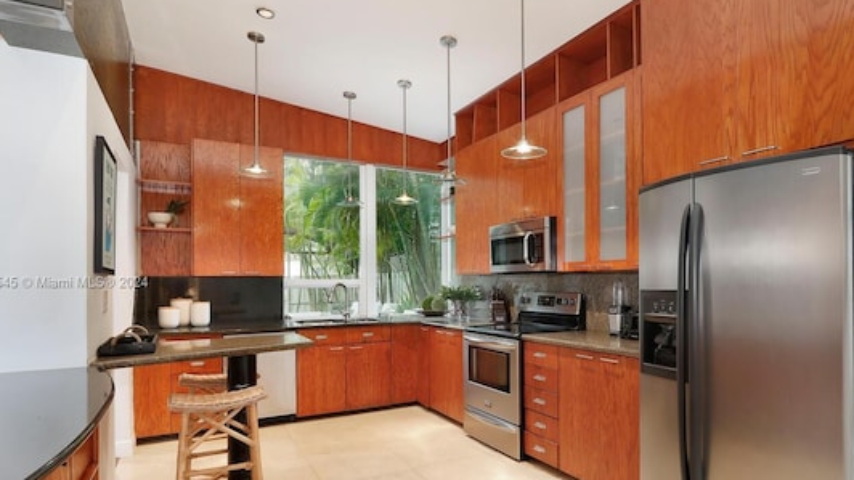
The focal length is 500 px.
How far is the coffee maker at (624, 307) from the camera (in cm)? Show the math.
Edges: (623, 281), (623, 338)
Real size ≈ 37.8 cm
Size in pixels = 338 - 281 = 57 px
Distance = focal length × real size / size in pixels = 500 × 37.8 / 57 = 331.6 cm
